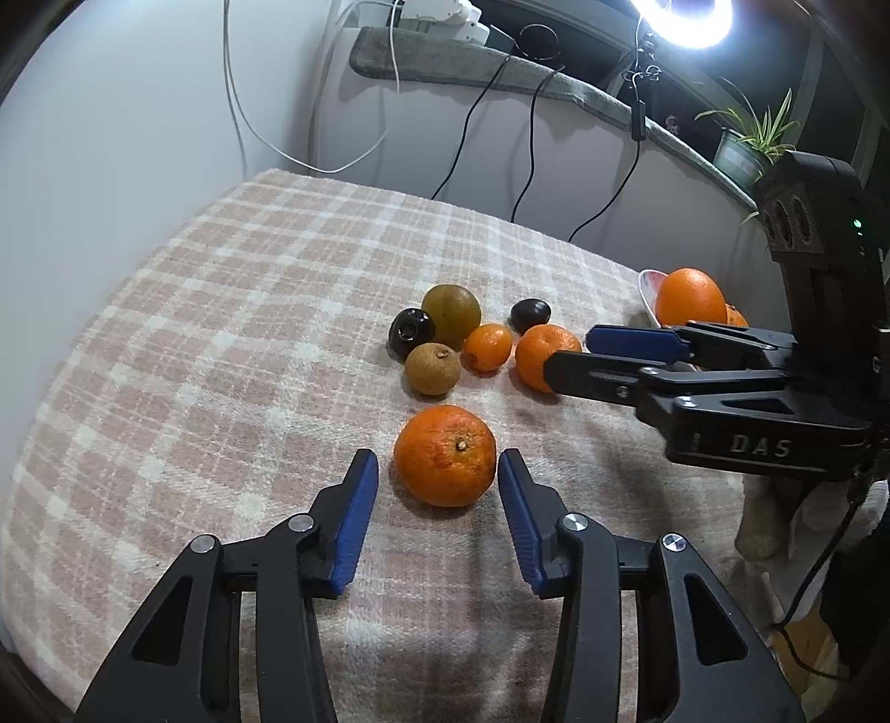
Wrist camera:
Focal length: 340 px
Query: A robot reported the large orange at <446, 452> as the less distant object compared with the big orange at <690, 295>. Was that report accurate?
a. no
b. yes
Result: b.
Query: Switching sharp focus from the large orange at <446, 452> to the tangerine at <486, 347>, should the focus distance move nearer or farther?
a. farther
b. nearer
Result: a.
Query: Nudging the big orange at <690, 295> so it sits further from the image's vertical centre line means moving it which way, right or left?
a. right
b. left
Result: a.
Query: In pixel coordinates where y counts downward from the top row, which of the big orange at <690, 295> or the large orange at <446, 452> has the smaller y value?
a. the large orange
b. the big orange
Result: b.
Query: Which direction, left or right, in the image should the large orange at <446, 452> be carried to place it onto the big orange at <690, 295>?
a. right
b. left
Result: a.
